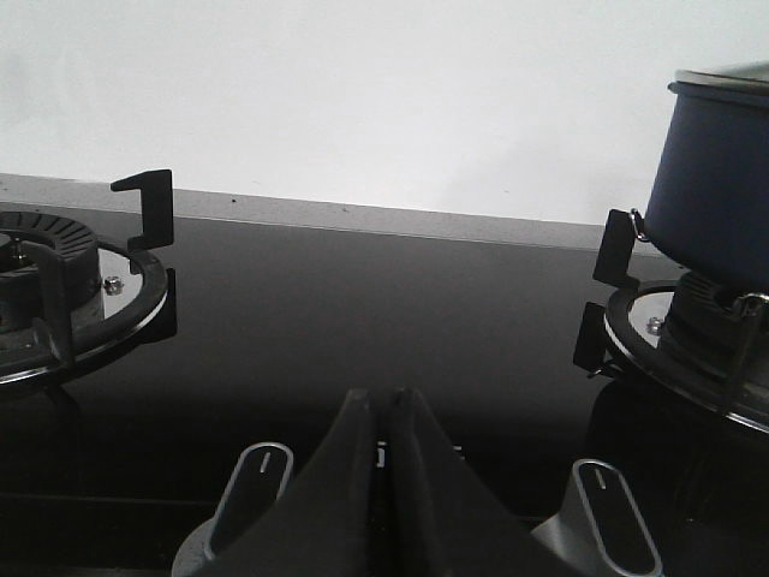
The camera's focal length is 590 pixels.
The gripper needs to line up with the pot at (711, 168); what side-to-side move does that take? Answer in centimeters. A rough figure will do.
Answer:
15 cm to the right
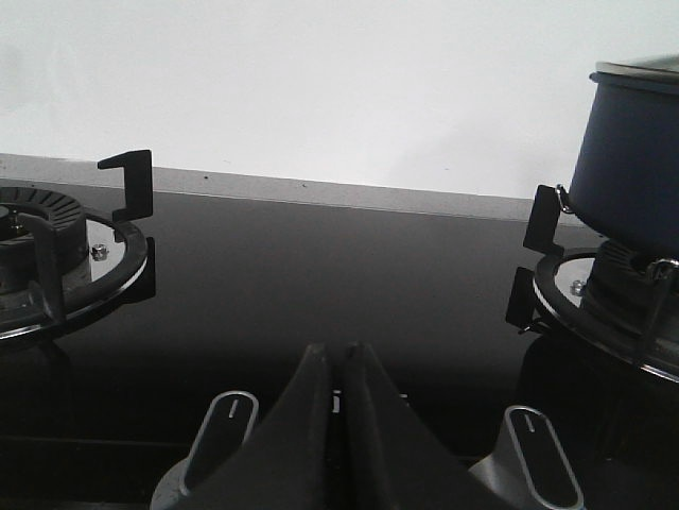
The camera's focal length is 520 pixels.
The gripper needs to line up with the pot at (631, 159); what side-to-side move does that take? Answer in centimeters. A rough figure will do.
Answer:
15 cm to the right
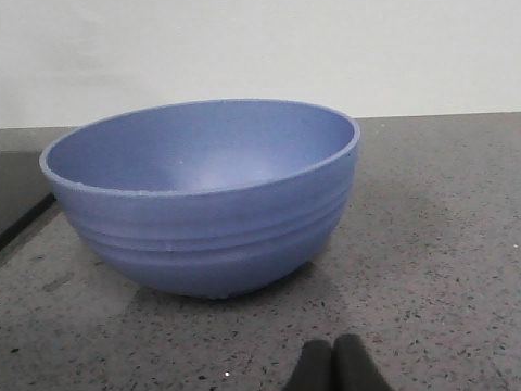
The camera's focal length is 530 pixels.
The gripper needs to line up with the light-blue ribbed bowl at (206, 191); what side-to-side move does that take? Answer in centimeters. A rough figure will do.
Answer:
5 cm to the left
